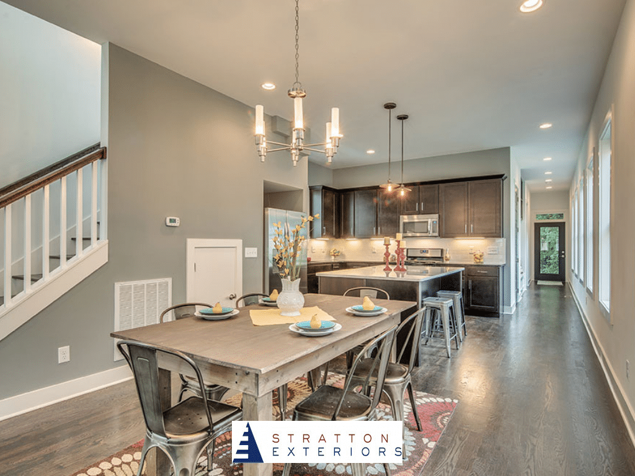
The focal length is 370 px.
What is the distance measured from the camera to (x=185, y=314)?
9.04 feet

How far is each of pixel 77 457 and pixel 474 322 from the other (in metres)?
5.47

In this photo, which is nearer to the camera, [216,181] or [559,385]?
[559,385]

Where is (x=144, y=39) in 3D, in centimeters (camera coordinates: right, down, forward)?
(-149, -172, 322)

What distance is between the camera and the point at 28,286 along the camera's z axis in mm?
2773

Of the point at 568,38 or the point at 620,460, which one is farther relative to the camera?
the point at 568,38

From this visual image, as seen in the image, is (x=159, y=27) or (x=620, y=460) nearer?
(x=620, y=460)

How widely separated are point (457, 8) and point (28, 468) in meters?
4.02

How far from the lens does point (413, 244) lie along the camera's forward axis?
759cm

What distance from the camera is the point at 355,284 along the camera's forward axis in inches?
166

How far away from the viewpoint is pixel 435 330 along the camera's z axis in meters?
5.29

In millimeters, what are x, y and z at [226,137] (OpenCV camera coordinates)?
(-1075, -1185, 4387)

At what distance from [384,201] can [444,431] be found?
558 centimetres

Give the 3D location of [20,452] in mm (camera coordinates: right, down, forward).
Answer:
(-1739, 1256, 2188)

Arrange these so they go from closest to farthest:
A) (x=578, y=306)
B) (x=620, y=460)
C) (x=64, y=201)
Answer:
(x=620, y=460) < (x=64, y=201) < (x=578, y=306)

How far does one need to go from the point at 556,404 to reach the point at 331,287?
2.36m

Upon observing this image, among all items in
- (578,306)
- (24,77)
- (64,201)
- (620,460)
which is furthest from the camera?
(578,306)

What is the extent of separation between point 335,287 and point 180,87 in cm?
274

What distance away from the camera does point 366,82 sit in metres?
4.03

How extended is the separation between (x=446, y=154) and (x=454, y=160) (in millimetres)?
194

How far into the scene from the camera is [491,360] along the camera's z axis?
398 cm

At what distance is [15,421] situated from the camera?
2568mm

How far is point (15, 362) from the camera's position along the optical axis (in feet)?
8.87
